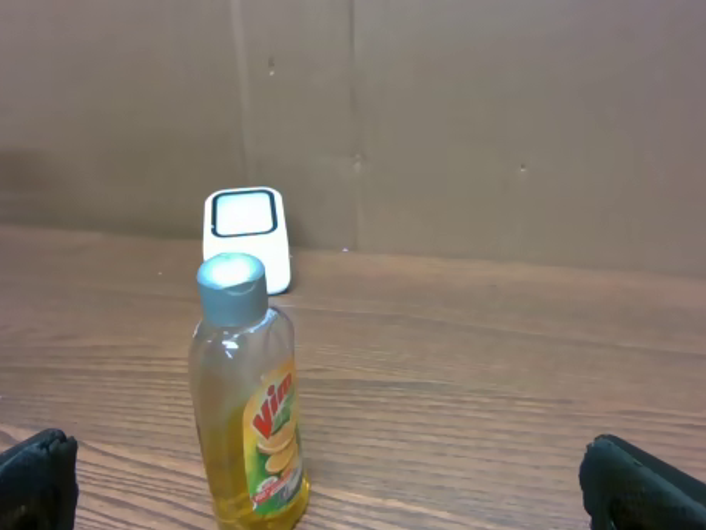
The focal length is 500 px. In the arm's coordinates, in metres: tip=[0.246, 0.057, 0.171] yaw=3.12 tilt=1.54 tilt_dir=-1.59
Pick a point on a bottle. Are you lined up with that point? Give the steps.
Bottle: at (244, 376)
Going straight down, the gripper lands: below the image
Offset right in the image ≈ -0.050 m
Offset up in the image ≈ 0.119 m
Image right, in the arm's axes = (cos(yaw), sin(yaw)) = (cos(3.12), sin(3.12)) = (-1.000, 0.022)
Image up, in the arm's axes = (-sin(yaw), cos(yaw)) = (-0.022, -1.000)
Move = offset right · image right + offset up · image up = -0.050 · (-1.000, 0.022) + 0.119 · (-0.022, -1.000) = (0.047, -0.120) m
Goal = tip + move = (0.246, 0.057) + (0.047, -0.120) = (0.293, -0.063) m
Length of the move = √(0.047² + (-0.120)²) = 0.129 m
Lined up (within 0.02 m)? 0.129 ≥ 0.02, so no
